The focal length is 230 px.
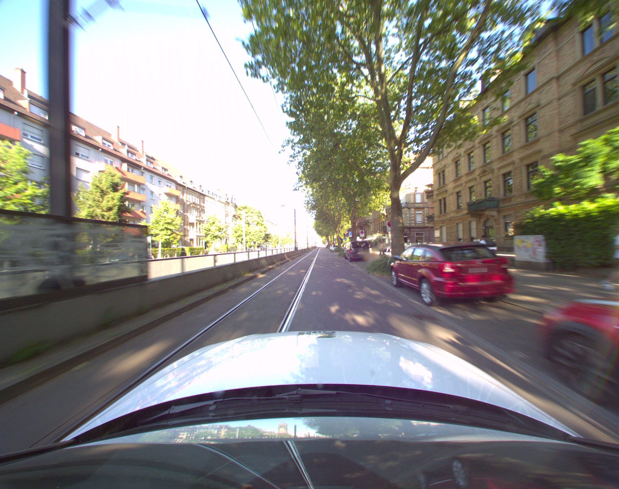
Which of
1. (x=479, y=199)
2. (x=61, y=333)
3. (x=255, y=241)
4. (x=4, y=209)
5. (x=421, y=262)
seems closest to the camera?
(x=61, y=333)

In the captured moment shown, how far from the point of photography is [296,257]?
31.8 m

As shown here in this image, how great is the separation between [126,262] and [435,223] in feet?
114

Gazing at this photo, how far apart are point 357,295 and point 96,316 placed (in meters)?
6.22

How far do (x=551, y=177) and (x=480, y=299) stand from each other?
24.3ft

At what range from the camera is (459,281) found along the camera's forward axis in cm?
517

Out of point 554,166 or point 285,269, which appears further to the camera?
point 285,269

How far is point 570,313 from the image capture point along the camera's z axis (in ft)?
8.21

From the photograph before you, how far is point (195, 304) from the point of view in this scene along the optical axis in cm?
656

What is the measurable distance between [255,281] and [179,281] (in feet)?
15.5

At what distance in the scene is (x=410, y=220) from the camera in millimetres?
46180

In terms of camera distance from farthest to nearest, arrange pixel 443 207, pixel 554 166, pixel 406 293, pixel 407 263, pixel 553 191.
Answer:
pixel 443 207 > pixel 553 191 > pixel 554 166 > pixel 406 293 > pixel 407 263

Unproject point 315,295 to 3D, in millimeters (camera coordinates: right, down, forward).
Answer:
(64, 1737, 7815)

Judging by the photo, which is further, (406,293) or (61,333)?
(406,293)

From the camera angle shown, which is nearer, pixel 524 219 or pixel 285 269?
pixel 524 219

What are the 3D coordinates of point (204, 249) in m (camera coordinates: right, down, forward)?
(-26.73, 1.60, 56.59)

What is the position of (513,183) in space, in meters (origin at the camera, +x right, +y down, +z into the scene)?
(16.21, -4.80, 18.81)

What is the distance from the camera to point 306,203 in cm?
4729

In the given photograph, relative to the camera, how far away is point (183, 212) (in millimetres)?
51674

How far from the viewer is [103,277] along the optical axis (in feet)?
12.8

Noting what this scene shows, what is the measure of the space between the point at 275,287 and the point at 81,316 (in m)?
6.54

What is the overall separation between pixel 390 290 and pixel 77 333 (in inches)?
313

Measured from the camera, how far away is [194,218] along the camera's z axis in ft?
185
